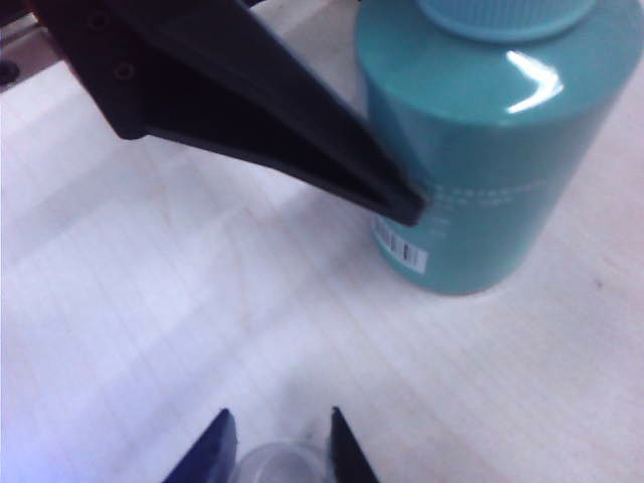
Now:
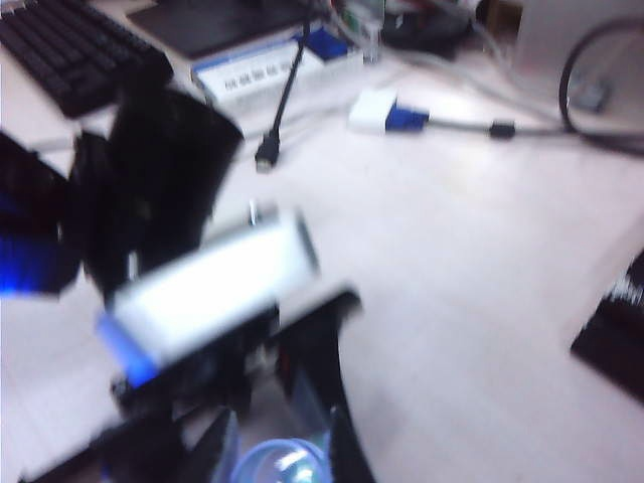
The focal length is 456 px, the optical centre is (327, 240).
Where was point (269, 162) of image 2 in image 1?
out of view
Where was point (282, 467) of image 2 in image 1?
moved
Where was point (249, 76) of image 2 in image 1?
out of view
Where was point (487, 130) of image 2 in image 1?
out of view
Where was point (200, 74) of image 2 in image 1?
out of view
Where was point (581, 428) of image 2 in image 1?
out of view
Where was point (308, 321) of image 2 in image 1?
moved
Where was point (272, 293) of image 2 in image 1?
moved
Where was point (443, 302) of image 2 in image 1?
out of view
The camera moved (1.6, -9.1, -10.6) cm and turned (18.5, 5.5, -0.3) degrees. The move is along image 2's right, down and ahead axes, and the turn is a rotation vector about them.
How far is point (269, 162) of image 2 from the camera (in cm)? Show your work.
Match in image 1: out of view, so can't triangulate
Estimated depth ≈ 43.5 cm
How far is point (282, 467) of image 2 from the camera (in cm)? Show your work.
Match in image 1: it moved, so can't triangulate
Estimated depth ≈ 11.2 cm
